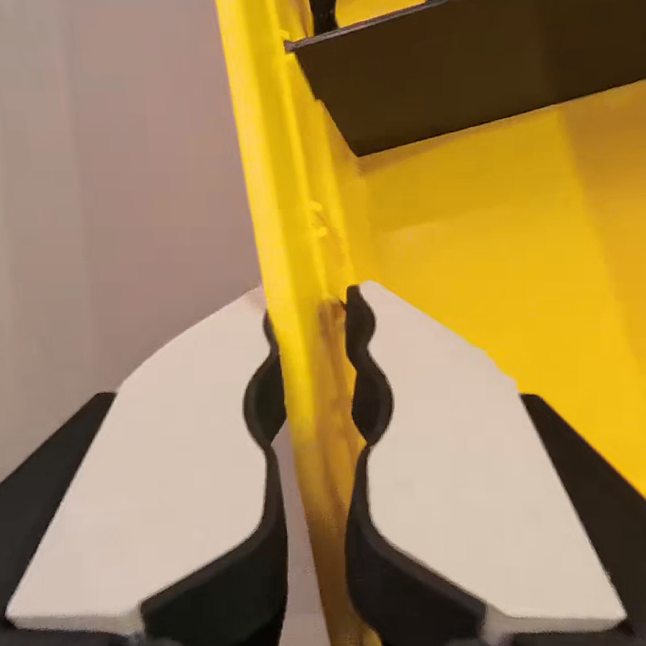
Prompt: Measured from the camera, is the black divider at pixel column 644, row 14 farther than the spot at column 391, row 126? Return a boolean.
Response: false

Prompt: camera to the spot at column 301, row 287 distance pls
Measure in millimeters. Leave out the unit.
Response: 124

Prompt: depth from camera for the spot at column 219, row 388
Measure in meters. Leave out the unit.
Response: 0.095

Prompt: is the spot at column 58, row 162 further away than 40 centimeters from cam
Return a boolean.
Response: false

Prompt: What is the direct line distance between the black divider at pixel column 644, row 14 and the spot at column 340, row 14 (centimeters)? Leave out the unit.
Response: 11.0

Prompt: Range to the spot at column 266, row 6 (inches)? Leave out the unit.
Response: 5.9

